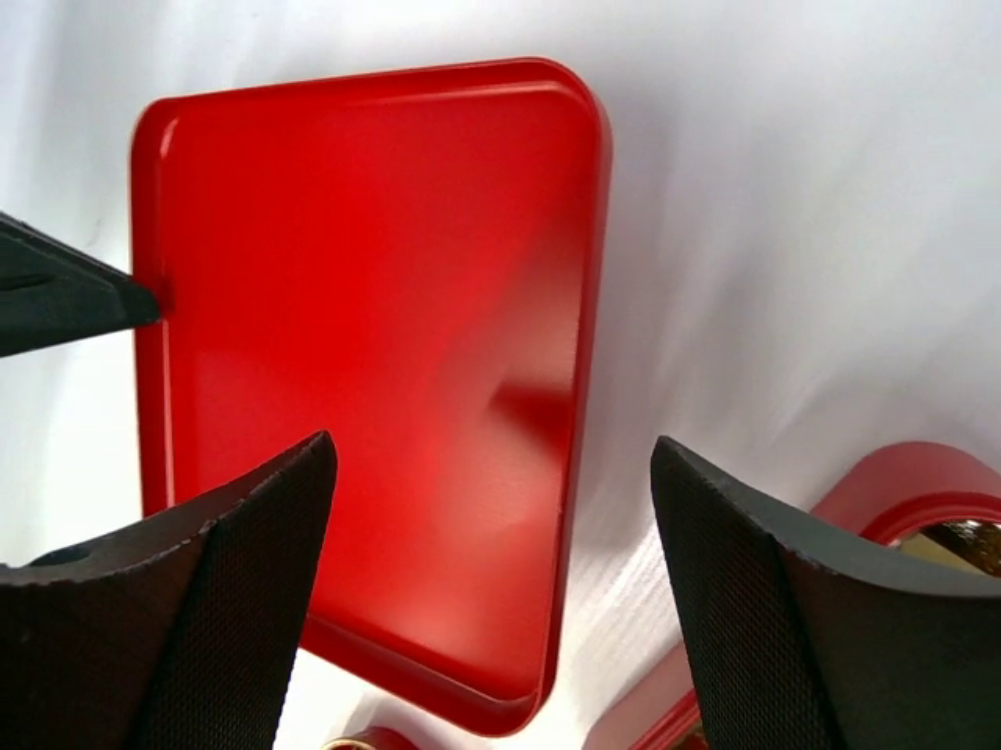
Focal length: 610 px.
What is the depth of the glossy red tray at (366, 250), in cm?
20.9
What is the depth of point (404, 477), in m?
0.209
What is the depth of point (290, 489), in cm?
11.5
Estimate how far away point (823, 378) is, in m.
0.185
